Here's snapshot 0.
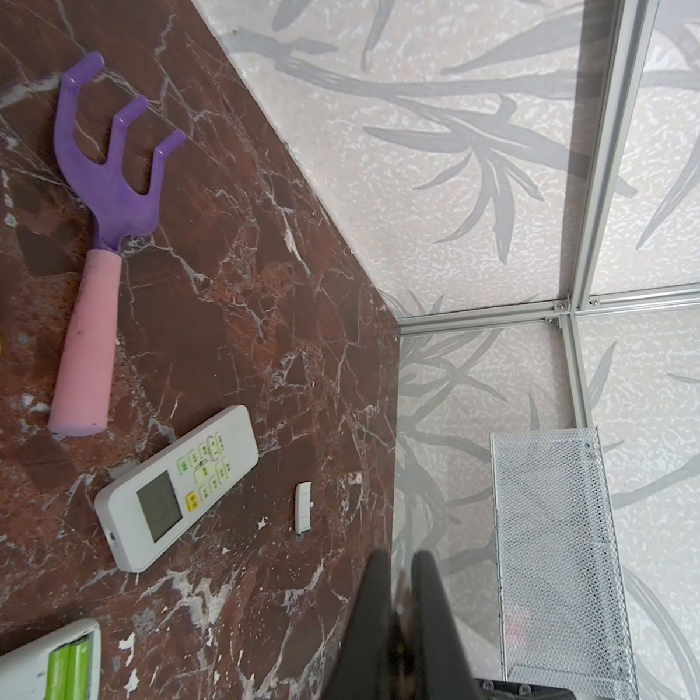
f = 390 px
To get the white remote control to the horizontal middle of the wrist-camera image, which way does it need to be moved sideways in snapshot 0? Right.
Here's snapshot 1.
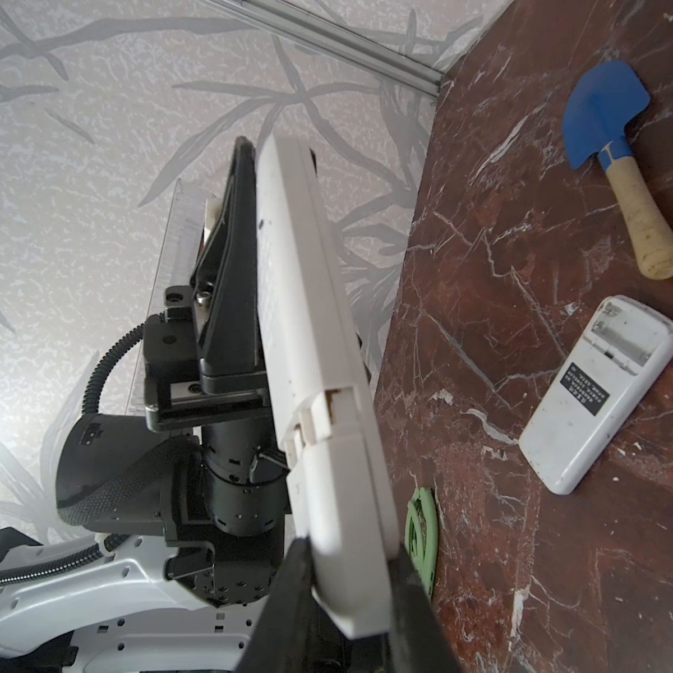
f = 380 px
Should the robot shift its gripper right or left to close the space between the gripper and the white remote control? Right.
